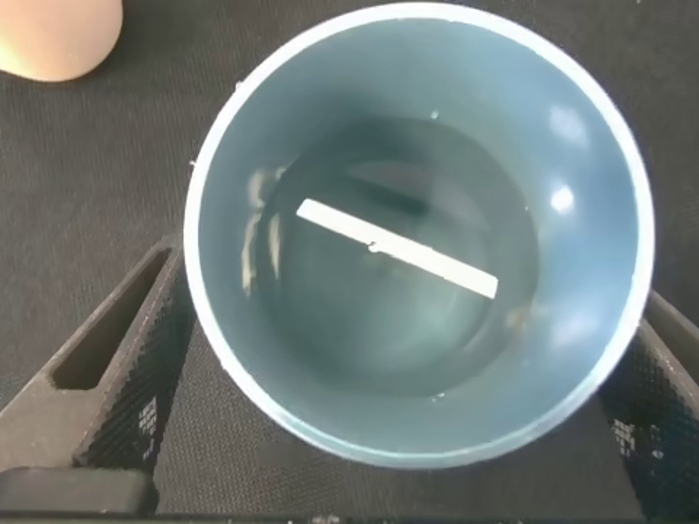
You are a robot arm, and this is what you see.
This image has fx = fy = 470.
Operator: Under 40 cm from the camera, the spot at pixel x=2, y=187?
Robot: yes
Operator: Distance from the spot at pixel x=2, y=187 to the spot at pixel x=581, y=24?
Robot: About 0.232 m apart.
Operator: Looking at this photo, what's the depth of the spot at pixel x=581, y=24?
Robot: Maybe 0.184 m.
